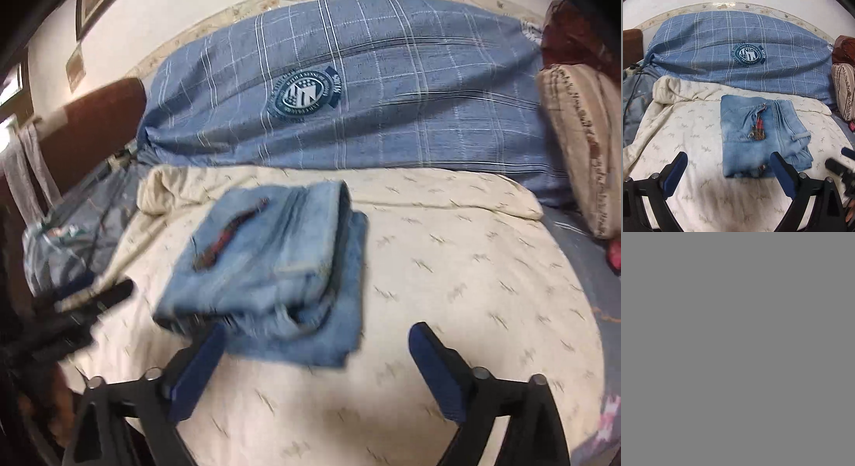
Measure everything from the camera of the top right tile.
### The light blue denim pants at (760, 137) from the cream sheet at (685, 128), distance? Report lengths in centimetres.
20.1 centimetres

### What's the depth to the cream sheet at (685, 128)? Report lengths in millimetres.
275 millimetres

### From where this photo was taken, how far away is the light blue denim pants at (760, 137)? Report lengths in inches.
8.1 inches

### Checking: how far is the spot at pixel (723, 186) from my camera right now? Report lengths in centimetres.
17.3 centimetres

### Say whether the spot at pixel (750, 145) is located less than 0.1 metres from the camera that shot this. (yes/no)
No

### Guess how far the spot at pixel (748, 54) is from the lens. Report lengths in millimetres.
435 millimetres

